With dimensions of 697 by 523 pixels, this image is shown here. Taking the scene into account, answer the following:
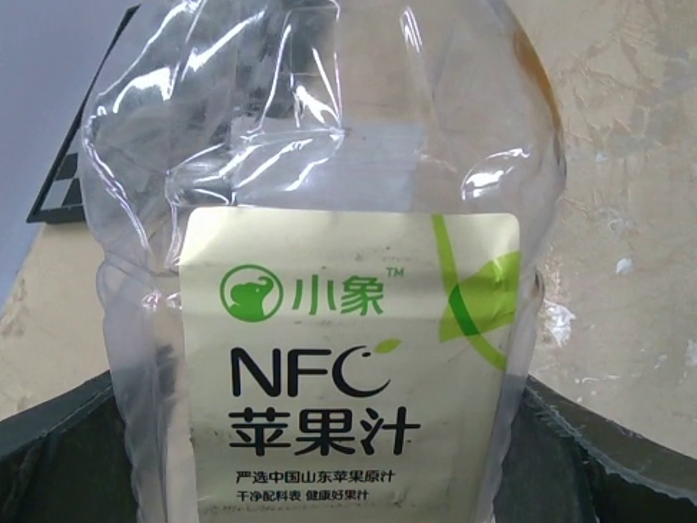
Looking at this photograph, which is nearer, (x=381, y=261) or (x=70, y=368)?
(x=381, y=261)

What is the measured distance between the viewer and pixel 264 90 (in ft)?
0.299

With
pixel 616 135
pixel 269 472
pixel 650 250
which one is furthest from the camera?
pixel 616 135

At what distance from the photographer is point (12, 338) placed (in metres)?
0.553

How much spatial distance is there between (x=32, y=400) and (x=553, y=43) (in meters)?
0.525

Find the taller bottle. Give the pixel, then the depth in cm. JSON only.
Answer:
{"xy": [345, 360], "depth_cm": 8.7}

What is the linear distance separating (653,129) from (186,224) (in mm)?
341

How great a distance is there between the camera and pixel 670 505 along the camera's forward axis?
0.060m

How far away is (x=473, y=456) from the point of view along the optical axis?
9.7cm

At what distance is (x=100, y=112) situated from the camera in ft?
0.290

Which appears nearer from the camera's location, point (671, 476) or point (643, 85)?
point (671, 476)

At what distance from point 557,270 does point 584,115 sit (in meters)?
0.113

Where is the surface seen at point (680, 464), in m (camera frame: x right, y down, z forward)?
(0.048, 0.029, 0.079)

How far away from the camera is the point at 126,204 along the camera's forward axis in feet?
0.283

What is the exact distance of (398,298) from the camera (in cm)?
8.4

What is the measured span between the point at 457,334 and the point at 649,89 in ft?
1.118

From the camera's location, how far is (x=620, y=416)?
277mm

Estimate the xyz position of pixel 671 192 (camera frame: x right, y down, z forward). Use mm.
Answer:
(186, -39, 317)
